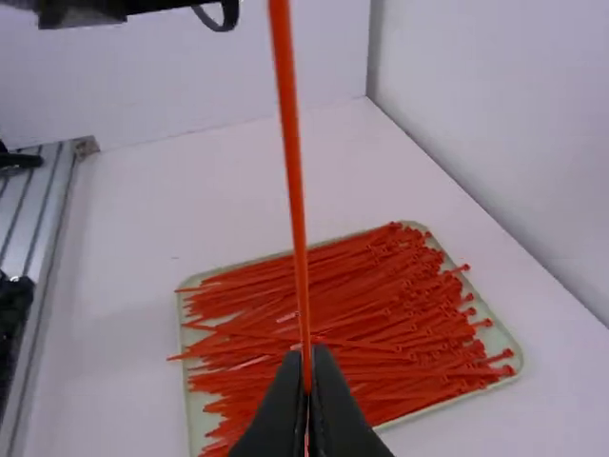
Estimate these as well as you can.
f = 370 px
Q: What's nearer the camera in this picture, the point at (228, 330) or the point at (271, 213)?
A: the point at (228, 330)
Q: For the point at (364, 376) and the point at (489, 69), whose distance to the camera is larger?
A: the point at (489, 69)
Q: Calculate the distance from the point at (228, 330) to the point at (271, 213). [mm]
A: approximately 224 mm
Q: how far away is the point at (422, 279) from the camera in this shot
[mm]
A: approximately 498 mm
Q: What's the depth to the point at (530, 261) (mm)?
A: approximately 526 mm
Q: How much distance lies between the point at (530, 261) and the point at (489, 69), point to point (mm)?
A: approximately 288 mm
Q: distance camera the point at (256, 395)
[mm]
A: approximately 401 mm
